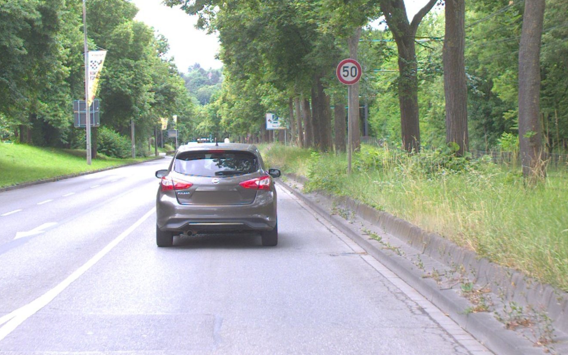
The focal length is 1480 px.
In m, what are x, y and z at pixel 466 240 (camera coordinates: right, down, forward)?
(1.84, 0.63, 15.04)

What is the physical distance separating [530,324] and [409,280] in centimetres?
559

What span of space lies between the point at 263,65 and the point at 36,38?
11.2 m

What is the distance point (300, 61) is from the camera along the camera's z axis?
7184cm

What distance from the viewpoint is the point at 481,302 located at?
12756 millimetres

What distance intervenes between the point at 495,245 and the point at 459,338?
2.52 m

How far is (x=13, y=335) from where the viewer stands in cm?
1163

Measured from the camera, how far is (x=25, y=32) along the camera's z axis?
57.8m

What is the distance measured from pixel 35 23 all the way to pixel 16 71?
2076 millimetres

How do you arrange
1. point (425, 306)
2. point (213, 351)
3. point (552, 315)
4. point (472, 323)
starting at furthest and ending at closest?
point (425, 306), point (472, 323), point (213, 351), point (552, 315)

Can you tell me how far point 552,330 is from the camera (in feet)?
35.3

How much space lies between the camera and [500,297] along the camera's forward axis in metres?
13.1

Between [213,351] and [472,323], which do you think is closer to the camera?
[213,351]

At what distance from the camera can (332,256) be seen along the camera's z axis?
66.2ft

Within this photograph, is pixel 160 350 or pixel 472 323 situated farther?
pixel 472 323

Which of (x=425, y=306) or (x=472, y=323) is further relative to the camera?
(x=425, y=306)

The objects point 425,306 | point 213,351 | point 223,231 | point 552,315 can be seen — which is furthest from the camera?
point 223,231

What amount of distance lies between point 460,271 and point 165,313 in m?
3.62

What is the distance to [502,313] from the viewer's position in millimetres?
11966

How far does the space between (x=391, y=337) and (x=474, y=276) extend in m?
1.89

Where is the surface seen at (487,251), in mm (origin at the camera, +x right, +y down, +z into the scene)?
(2021, 727, 14796)

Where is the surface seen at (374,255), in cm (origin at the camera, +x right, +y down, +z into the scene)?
(123, 105, 2018)

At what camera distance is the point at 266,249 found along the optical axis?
69.8ft
